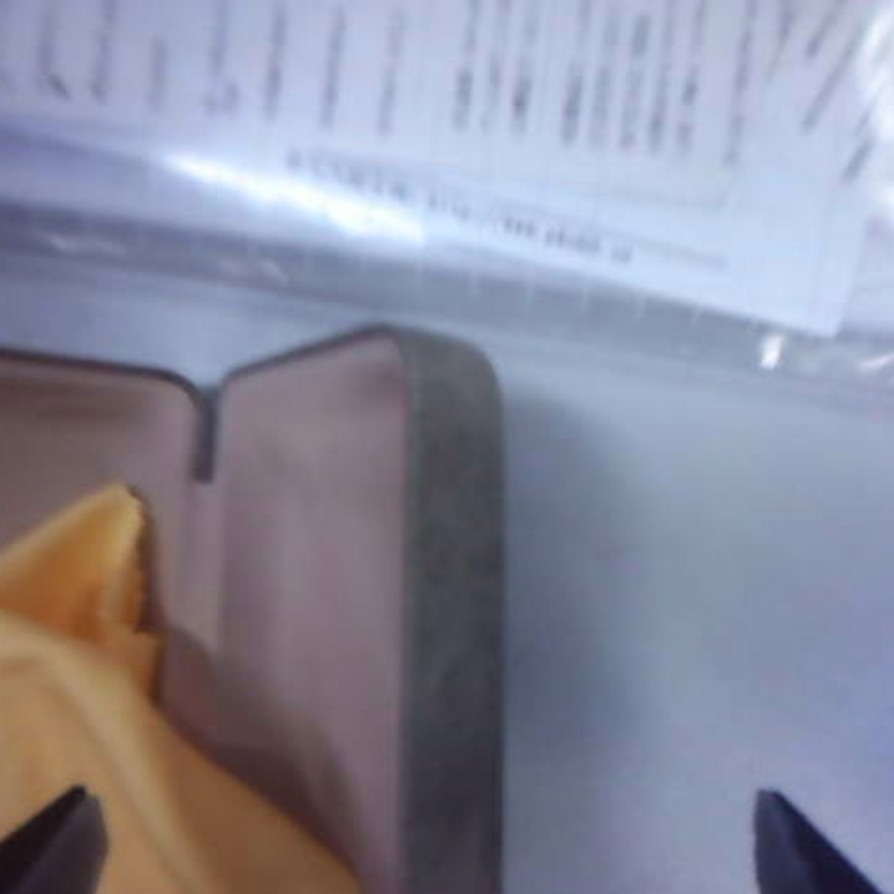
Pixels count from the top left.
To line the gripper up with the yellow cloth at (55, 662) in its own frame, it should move 6.7 cm left and 2.1 cm down.
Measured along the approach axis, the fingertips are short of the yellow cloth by 4.4 cm.
